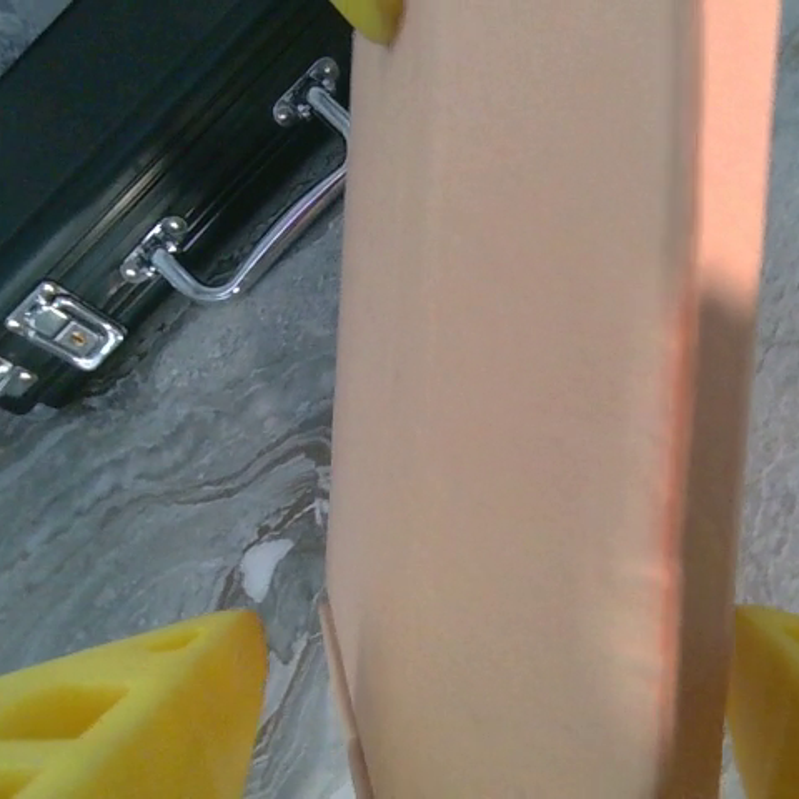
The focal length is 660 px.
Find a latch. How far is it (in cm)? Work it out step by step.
Pixel: (60, 323)
Opposite edges: (50, 352), (82, 301)
Size in the image = √((82 − 50)² + (352 − 301)²) = 60 px
Physical size ≈ 2.6 cm
Depth = focal length × physical size ÷ size in the image = 660 × 2.6 ÷ 60 = 28.6 cm
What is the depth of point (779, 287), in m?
0.174
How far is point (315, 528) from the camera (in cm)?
21.1
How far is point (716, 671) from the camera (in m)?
0.062
